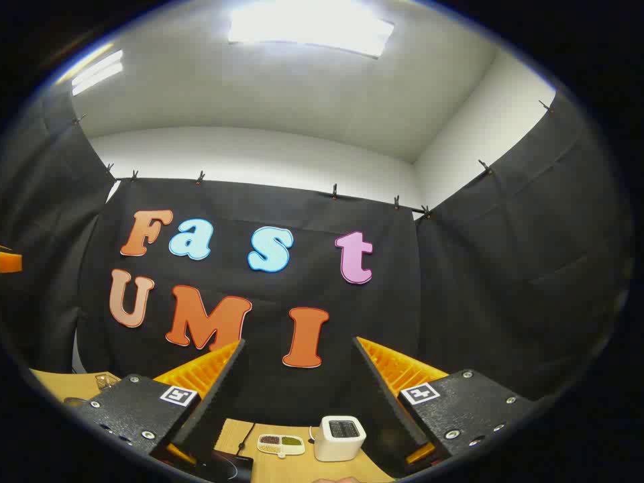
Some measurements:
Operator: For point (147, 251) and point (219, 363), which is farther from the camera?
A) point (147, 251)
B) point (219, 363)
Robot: A
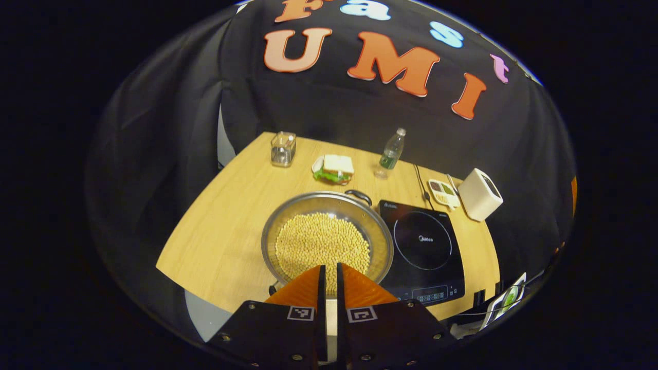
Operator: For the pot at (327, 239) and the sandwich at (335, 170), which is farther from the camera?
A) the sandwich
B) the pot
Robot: A
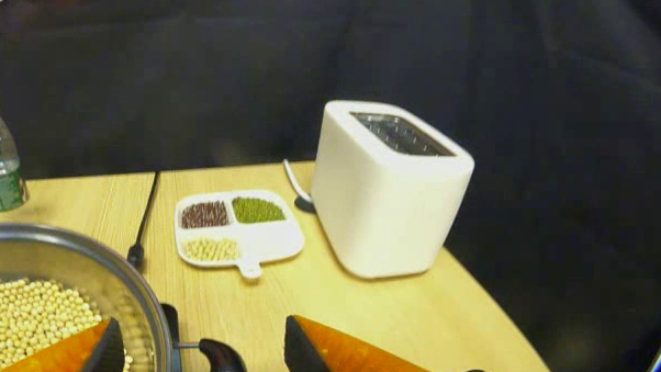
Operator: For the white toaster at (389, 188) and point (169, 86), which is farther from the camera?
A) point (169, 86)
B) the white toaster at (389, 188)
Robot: A
